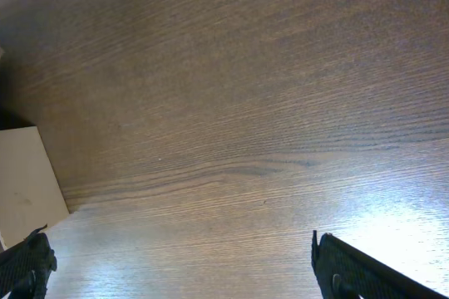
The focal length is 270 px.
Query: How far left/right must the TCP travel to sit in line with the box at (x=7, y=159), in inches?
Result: 8.3 to the left
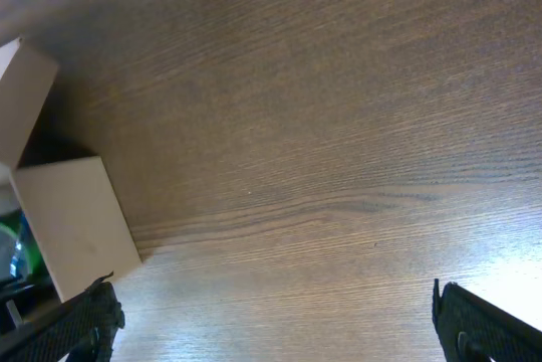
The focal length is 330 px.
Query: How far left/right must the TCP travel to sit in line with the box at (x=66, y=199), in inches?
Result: 8.2 to the left
